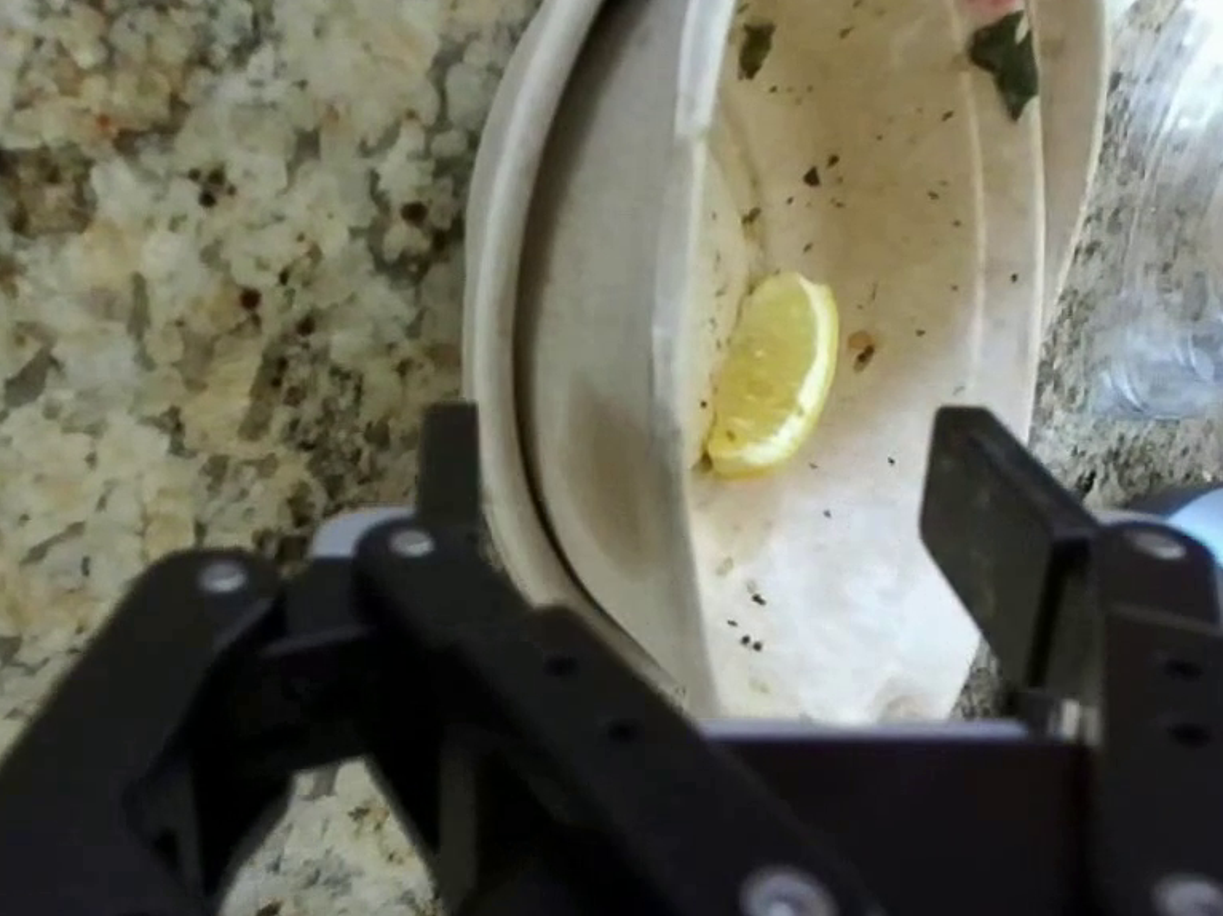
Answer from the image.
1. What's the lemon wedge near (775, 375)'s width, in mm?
Around 29mm, I'd say.
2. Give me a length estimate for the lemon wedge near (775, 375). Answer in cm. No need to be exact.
Roughly 6cm at its longest.
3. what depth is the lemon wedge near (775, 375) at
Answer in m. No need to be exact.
It's about 0.31m away.
